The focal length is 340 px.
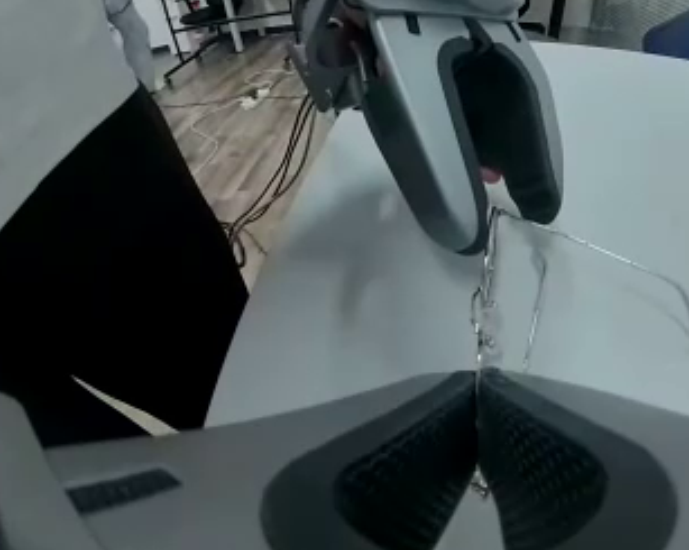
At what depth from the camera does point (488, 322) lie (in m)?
0.161

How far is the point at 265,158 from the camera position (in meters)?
1.757

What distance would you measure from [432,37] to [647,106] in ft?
1.091

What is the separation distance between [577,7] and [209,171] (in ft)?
8.717

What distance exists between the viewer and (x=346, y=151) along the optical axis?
0.916 feet

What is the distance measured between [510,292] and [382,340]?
7.1cm

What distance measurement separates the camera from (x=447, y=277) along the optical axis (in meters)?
0.184

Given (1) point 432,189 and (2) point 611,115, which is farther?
(2) point 611,115

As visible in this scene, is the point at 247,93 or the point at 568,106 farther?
the point at 247,93

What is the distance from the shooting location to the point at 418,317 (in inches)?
6.86

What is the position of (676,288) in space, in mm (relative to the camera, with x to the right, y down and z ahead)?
(182, 17, 132)

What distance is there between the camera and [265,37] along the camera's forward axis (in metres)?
3.403

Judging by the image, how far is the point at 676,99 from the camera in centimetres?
23.8

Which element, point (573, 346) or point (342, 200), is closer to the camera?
point (573, 346)

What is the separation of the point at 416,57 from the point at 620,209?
179 millimetres

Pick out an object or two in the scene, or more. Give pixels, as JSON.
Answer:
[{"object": "glasses", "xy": [485, 288]}]

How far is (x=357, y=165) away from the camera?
0.867 feet

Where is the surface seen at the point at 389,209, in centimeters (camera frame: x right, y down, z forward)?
(2.9, -4.3, 22.6)
